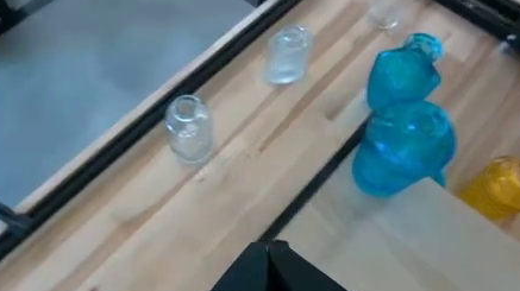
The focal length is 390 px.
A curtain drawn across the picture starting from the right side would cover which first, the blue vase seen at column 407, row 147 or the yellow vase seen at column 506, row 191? The yellow vase.
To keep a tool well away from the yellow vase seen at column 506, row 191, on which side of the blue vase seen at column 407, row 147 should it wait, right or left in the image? Left.
